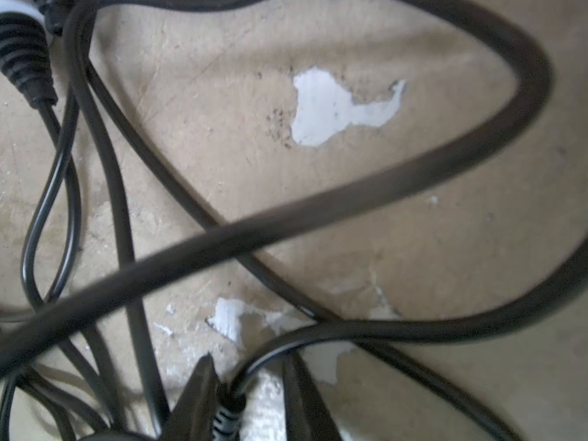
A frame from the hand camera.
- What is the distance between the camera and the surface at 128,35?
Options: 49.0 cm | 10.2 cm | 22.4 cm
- 10.2 cm
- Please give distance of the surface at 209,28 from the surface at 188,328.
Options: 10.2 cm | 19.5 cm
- 10.2 cm
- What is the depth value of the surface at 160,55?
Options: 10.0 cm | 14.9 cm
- 10.0 cm
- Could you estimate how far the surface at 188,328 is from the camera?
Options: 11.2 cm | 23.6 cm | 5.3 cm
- 11.2 cm
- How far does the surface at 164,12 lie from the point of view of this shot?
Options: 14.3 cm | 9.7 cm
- 9.7 cm
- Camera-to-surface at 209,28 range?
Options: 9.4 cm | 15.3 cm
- 9.4 cm
